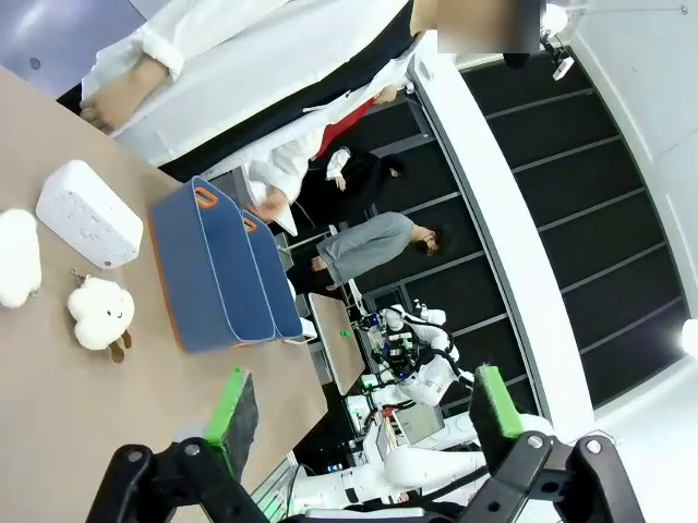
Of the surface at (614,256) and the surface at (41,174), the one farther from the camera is the surface at (614,256).
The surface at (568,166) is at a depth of 3.8 meters.
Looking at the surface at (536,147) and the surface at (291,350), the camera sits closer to the surface at (291,350).
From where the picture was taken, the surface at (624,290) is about 3.6 meters away.
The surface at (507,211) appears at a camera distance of 3.8 meters.
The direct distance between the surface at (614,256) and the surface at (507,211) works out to 1.4 meters.
